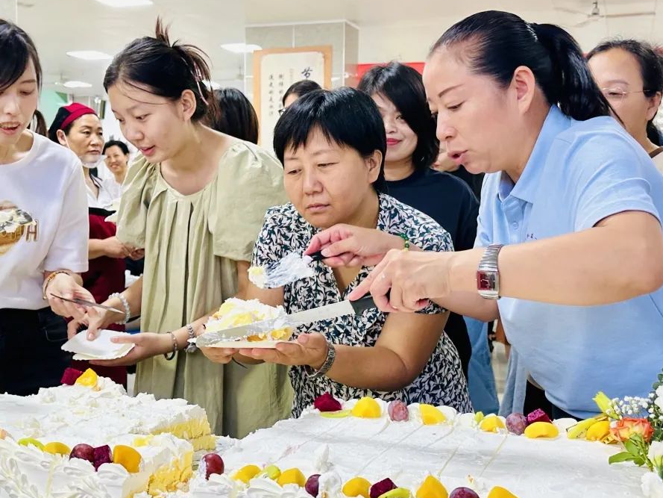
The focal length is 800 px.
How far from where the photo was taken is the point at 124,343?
80.8 inches

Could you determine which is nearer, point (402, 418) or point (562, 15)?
point (402, 418)

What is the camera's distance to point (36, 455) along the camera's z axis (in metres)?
1.47

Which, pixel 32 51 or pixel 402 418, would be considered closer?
pixel 402 418

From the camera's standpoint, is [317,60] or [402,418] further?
[317,60]

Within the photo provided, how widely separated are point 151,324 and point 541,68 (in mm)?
1312

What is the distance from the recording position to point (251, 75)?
1050 cm

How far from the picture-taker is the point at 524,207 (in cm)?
164

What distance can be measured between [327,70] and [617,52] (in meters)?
7.67

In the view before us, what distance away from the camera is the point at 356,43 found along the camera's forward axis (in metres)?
10.7

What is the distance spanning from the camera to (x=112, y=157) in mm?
7312

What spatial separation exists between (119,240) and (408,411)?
1058 millimetres

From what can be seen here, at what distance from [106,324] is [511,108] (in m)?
1.33

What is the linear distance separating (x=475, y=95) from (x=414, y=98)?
1.27 meters

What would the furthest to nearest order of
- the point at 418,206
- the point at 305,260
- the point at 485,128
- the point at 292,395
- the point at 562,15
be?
the point at 562,15, the point at 418,206, the point at 292,395, the point at 305,260, the point at 485,128

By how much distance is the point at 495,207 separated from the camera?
70.3 inches

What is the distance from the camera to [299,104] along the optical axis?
200cm

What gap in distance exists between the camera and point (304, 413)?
1.76 meters

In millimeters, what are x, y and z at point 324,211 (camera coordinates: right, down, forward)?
(-17, -92, 1968)

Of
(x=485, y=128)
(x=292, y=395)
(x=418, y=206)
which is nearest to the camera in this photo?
(x=485, y=128)

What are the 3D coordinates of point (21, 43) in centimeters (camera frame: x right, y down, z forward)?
(-84, -55, 213)

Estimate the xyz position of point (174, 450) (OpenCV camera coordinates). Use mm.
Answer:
(-295, 377, 1500)

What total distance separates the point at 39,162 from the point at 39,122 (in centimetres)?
64
